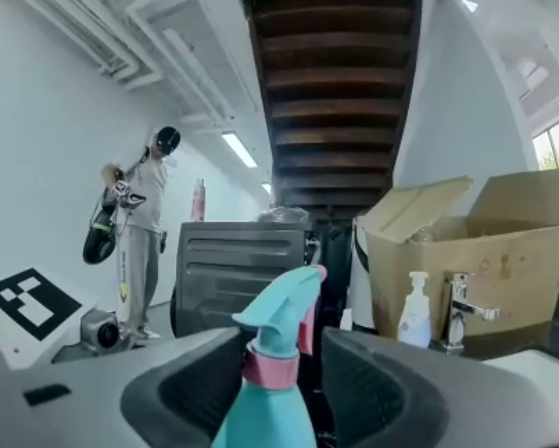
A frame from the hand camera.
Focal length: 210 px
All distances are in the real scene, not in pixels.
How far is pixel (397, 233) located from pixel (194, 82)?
2.15 metres
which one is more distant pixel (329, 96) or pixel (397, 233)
pixel (329, 96)
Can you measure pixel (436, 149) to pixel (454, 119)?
0.30 metres
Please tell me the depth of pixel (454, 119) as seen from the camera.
1.03 metres
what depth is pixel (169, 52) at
1.32 metres
